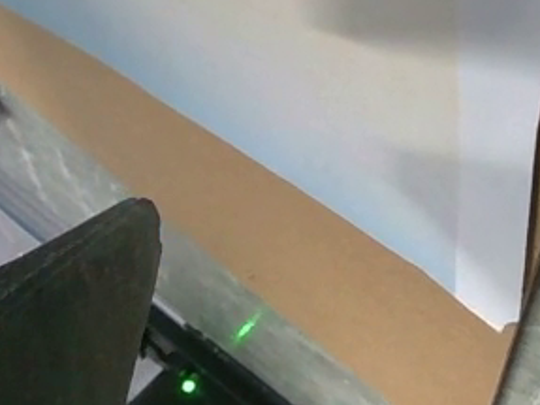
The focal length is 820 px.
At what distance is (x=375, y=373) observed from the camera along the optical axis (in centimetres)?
28.1

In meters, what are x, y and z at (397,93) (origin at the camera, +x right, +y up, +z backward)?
(0.025, 0.021, -0.157)

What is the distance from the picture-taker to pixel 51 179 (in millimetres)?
470

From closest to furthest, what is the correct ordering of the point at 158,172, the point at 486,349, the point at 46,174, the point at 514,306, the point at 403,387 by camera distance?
the point at 514,306
the point at 486,349
the point at 403,387
the point at 158,172
the point at 46,174

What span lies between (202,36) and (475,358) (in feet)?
0.355

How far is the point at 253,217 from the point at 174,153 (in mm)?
37

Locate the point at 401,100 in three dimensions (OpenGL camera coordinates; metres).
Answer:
(0.026, 0.020, -0.157)

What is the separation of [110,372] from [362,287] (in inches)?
4.69

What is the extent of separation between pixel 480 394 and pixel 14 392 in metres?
0.158

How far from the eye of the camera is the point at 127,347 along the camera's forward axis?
0.453 ft

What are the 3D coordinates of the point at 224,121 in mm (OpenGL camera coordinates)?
(-12, 23, -230)

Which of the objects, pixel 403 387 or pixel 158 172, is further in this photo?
pixel 158 172

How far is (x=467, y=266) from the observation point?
0.183 m

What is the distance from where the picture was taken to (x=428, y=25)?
0.444 feet

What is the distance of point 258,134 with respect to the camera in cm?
21.8

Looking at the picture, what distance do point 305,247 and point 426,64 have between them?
114 mm

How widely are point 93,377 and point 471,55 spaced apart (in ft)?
0.251

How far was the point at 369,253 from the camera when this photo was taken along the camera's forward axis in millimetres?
218

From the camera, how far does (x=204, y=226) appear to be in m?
0.313

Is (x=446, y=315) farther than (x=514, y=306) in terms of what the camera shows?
Yes

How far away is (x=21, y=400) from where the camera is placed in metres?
0.100

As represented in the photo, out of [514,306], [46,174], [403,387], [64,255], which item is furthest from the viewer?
[46,174]
